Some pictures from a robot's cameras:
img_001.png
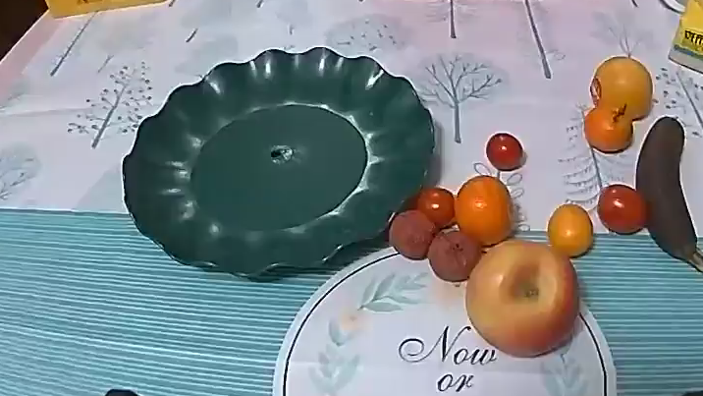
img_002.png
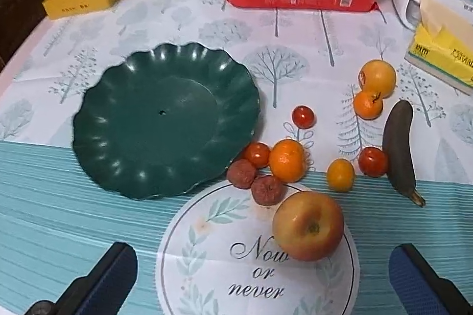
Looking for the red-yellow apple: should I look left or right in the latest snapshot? right
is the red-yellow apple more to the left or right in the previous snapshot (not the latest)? right
